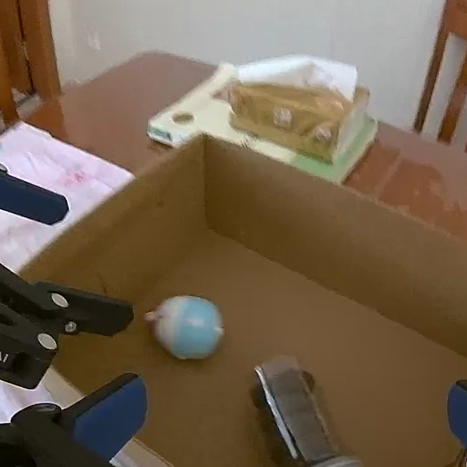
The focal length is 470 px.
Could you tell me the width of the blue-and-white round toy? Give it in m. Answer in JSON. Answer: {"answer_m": 0.050}
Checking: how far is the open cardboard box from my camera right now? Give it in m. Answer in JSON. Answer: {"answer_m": 0.346}
